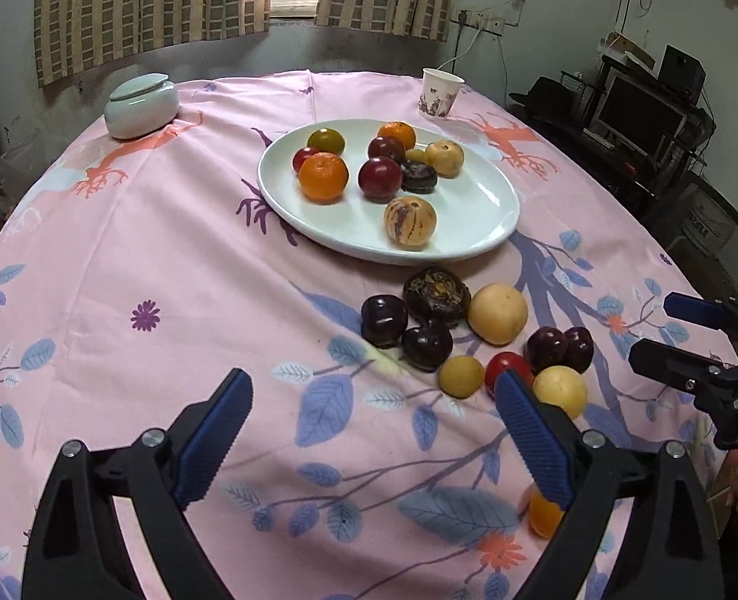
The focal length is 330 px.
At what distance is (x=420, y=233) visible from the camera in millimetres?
241

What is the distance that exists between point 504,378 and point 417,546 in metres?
0.10

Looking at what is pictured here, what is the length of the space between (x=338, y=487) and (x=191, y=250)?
0.21 metres

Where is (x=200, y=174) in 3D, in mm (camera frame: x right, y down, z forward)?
(-187, -135, 305)

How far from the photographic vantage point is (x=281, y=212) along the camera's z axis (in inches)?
9.08

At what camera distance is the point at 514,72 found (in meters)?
1.08

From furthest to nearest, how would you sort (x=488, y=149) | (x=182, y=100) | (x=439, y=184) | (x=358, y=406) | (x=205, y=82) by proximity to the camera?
(x=205, y=82), (x=182, y=100), (x=488, y=149), (x=439, y=184), (x=358, y=406)

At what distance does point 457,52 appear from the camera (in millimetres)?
989

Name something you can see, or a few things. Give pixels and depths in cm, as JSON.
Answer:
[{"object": "pale lidded ceramic jar", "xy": [142, 106], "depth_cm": 34.4}, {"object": "orange fruit", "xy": [543, 515], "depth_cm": 12.4}, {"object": "white oval plate", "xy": [484, 220], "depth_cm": 30.0}, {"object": "large yellow fruit", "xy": [498, 314], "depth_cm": 20.6}, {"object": "paper cup", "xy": [442, 93], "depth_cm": 44.8}, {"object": "striped yellow melon", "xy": [410, 222], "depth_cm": 23.7}]

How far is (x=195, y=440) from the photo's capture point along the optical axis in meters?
0.07

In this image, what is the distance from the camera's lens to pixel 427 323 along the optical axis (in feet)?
0.66

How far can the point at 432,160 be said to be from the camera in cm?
33.8

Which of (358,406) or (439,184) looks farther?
(439,184)

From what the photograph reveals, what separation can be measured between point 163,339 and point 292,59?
3.754ft

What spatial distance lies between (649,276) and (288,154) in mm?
448

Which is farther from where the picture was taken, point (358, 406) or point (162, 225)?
point (162, 225)

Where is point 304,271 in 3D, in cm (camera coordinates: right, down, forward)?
(-4.8, -2.1, 23.8)

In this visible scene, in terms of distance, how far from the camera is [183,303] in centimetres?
20.7
